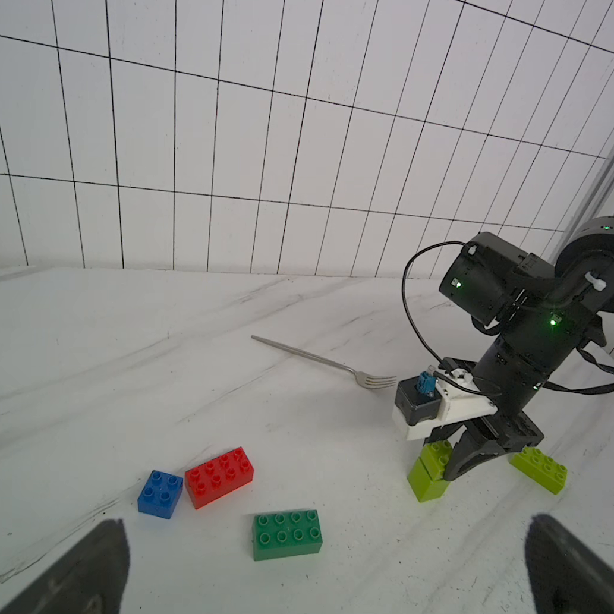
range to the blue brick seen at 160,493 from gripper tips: 33.1 cm
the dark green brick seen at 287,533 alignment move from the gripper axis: left: 2.8 cm and down: 25.6 cm
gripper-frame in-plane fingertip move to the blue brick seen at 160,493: left: 14.5 cm and down: 22.5 cm
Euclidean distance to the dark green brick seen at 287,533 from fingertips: 31.5 cm
